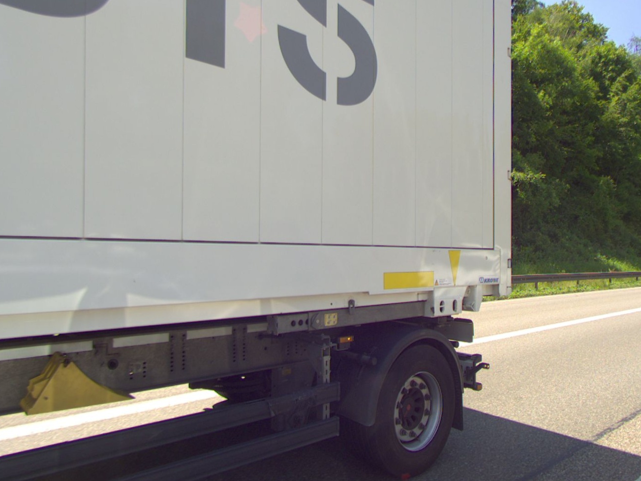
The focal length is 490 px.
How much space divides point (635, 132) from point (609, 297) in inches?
1521

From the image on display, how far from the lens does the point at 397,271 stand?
3.08 metres

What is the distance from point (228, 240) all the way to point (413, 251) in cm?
138

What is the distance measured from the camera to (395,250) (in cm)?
308

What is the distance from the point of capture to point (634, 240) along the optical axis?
42.7 metres

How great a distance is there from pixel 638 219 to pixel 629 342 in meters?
51.7

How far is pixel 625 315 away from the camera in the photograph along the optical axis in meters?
12.0

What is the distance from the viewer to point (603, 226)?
41237mm

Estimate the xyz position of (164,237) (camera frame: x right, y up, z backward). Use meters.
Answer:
(-0.68, 0.01, -2.14)

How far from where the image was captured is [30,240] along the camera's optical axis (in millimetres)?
1796

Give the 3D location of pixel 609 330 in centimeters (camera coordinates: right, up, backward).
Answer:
(578, -173, -967)

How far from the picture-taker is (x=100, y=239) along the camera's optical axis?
6.36ft

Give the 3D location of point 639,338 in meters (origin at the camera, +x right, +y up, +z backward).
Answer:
(5.73, -1.70, -8.66)

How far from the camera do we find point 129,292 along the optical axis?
2019 mm

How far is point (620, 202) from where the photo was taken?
1834 inches

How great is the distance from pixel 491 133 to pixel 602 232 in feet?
145
